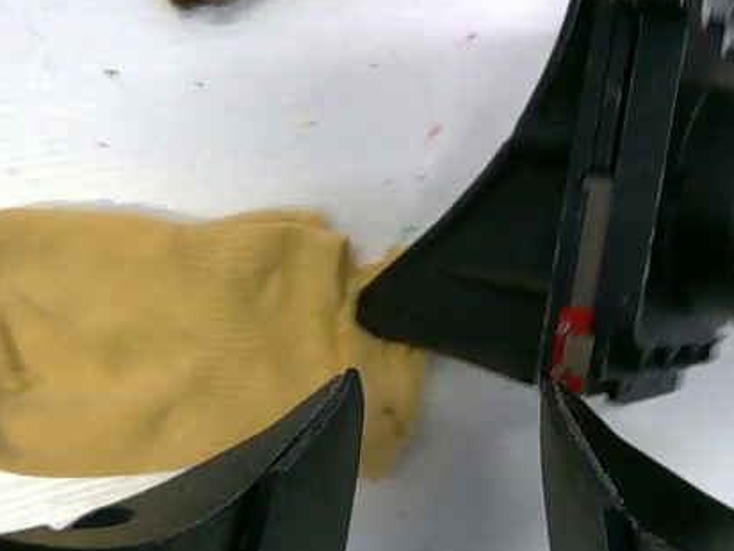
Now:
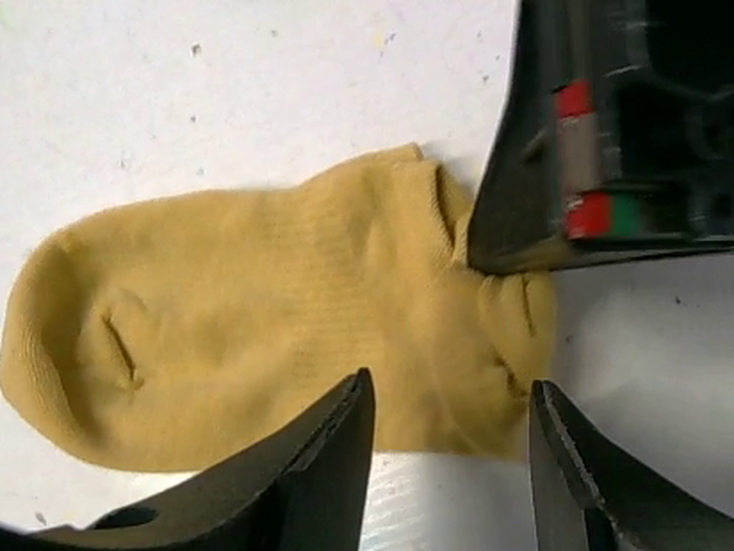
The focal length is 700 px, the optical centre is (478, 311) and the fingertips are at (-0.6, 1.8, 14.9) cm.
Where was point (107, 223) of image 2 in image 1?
[13, 226]
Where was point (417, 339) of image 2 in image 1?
[304, 375]
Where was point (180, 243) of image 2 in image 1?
[86, 257]
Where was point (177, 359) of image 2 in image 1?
[71, 367]
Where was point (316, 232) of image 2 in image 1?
[227, 271]
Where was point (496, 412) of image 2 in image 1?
[385, 451]
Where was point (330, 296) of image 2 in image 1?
[230, 328]
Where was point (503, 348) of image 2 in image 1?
[391, 398]
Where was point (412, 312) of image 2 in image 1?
[298, 352]
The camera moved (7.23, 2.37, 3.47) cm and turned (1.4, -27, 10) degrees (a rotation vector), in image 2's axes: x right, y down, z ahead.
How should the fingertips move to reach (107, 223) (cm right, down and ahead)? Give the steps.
Match in image 1: (13, 226)
Lens distortion: small
Corrected for the turn = (13, 226) rotated by (-1.4, 27, -10) degrees = (391, 298)
Disparity in x = 391 − 107 = 284 px
Pixels from centre = 391 − 478 = -87 px
Depth = (focal length × move right − pixels from centre × move ahead) ÷ disparity = (700 × 7.23 − (-87) × 3.47) ÷ 284 = (5061 − (-301.89)) ÷ 284 = 5362.89 ÷ 284 = 18.9 cm
Right of the camera = (x − centre x) × depth ÷ focal length = (107 − 478) × 18.9 ÷ 700 = -10.0 cm
Down from the camera = (y − centre y) × depth ÷ focal length = (223 − 311) × 18.9 ÷ 700 = -2.4 cm
Offset = (right, down, depth) − fingertips = (-10.0, -2.4, 18.9) − (-0.6, 1.8, 14.9) = (-9.4, -4.2, 4.0) cm
Would the fingertips close on that exact spot? no
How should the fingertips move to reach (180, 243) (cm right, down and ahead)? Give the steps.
Match in image 1: (86, 257)
Lens distortion: small
Corrected for the turn = (86, 257) rotated by (-1.4, 27, -10) degrees = (448, 313)
Disparity in x = 448 − 180 = 268 px
Pixels from centre = 448 − 478 = -30 px
Depth = (focal length × move right − pixels from centre × move ahead) ÷ disparity = (700 × 7.23 − (-30) × 3.47) ÷ 268 = (5061 − (-104.1)) ÷ 268 = 5165.1 ÷ 268 = 19.3 cm
Right of the camera = (x − centre x) × depth ÷ focal length = (180 − 478) × 19.3 ÷ 700 = -8.2 cm
Down from the camera = (y − centre y) × depth ÷ focal length = (243 − 311) × 19.3 ÷ 700 = -1.9 cm
Offset = (right, down, depth) − fingertips = (-8.2, -1.9, 19.3) − (-0.6, 1.8, 14.9) = (-7.6, -3.7, 4.4) cm
Would the fingertips close on that exact spot? no
